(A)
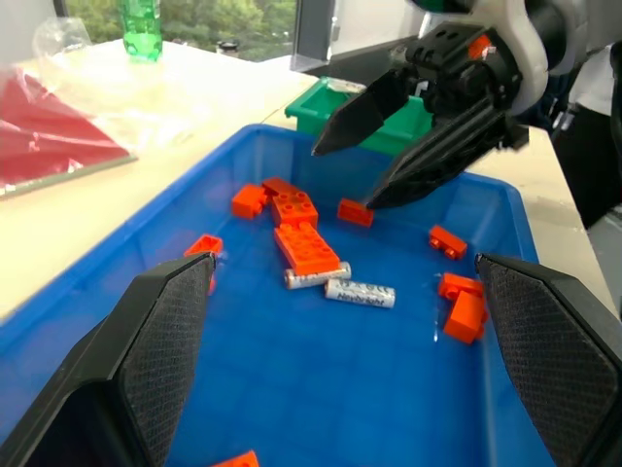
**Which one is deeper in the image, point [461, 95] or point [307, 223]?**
Point [307, 223]

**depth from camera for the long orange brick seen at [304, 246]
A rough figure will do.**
Approx. 275 mm

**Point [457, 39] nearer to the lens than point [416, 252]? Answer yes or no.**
Yes

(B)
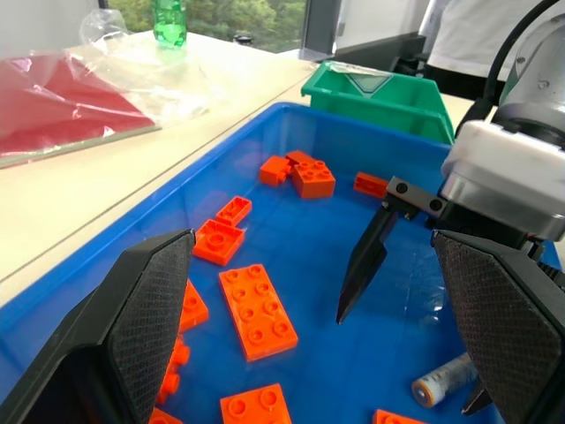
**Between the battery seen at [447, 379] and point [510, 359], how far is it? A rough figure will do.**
Approx. 138 mm

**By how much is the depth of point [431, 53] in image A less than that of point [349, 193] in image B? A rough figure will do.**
132 mm

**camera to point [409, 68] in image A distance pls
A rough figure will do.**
Approx. 221 mm

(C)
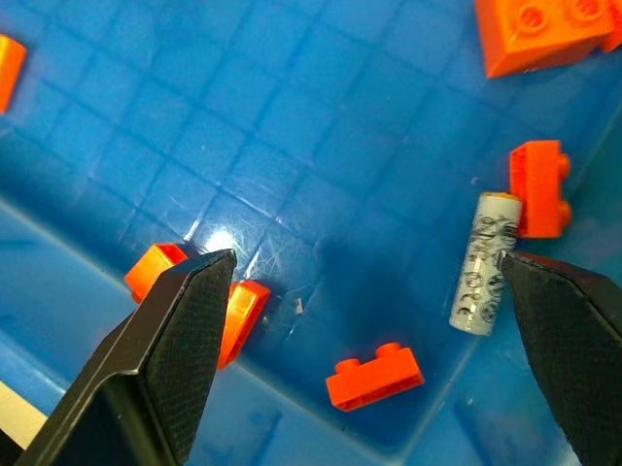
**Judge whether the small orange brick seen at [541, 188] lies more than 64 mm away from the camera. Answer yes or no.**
Yes

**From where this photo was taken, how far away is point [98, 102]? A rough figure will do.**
Approx. 165 mm

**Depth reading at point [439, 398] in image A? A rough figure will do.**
Approx. 210 mm

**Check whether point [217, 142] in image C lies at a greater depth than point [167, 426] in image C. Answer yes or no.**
Yes

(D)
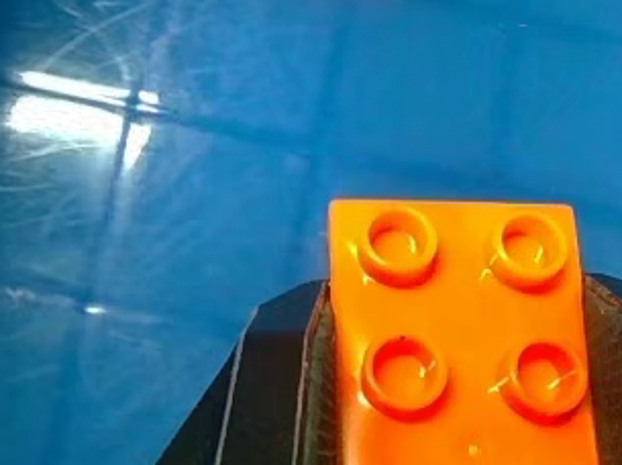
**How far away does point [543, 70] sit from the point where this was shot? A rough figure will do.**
Approx. 123 mm

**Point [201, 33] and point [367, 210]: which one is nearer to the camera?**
Point [367, 210]

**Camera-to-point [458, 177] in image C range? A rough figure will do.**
Approx. 138 mm

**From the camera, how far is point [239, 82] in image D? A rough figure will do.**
Approx. 115 mm

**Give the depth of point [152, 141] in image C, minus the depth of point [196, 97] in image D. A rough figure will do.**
47 mm

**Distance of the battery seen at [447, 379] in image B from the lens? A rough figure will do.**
Approx. 183 mm

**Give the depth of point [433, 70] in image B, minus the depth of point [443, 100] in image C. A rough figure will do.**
781 mm

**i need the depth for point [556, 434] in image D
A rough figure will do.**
Approx. 87 mm

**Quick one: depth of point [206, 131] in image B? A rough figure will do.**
Approx. 421 mm

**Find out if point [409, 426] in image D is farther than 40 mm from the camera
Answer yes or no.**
Yes

